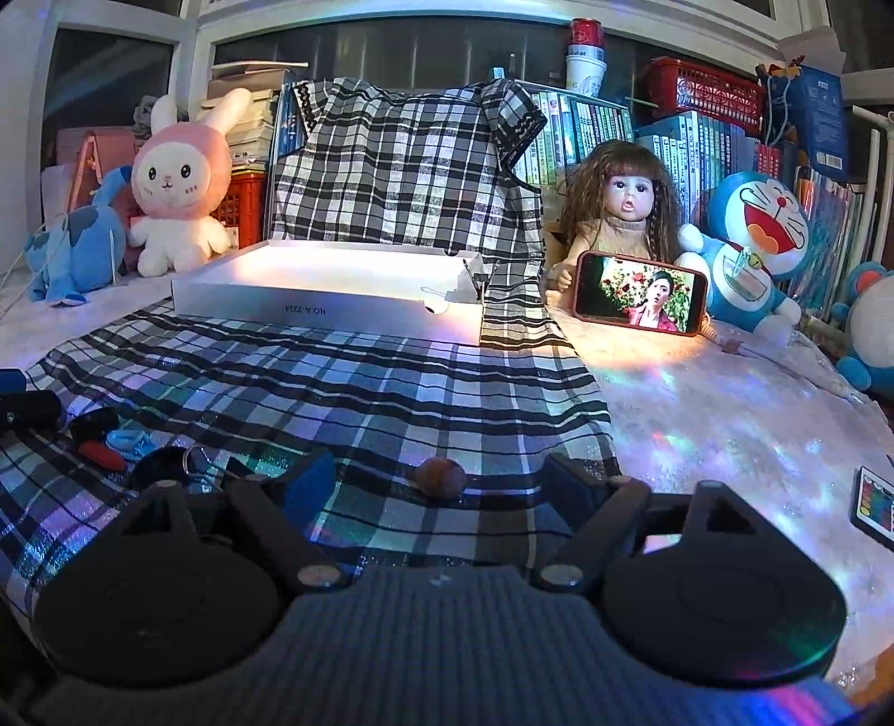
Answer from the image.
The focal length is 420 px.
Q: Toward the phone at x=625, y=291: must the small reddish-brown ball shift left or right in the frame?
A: right
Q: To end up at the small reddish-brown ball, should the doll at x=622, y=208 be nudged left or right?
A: left
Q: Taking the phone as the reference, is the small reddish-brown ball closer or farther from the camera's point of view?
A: closer
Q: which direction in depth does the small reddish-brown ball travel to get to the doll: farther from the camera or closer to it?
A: farther
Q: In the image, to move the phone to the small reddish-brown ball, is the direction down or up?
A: down
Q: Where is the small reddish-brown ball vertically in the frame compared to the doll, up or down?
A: down
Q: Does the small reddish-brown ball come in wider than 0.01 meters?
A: yes
